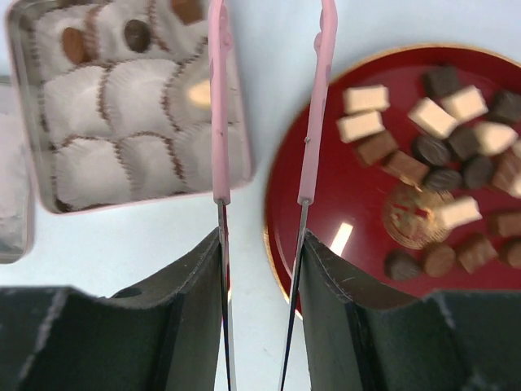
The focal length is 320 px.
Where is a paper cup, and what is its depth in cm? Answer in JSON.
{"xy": [71, 113], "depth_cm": 30.4}
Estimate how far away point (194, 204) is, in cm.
31.5
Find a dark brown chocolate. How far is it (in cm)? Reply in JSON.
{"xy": [402, 166], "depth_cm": 28.8}
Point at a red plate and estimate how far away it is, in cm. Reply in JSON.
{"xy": [356, 199], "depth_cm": 30.7}
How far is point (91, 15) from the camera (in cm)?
28.2
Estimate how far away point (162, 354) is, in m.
0.061
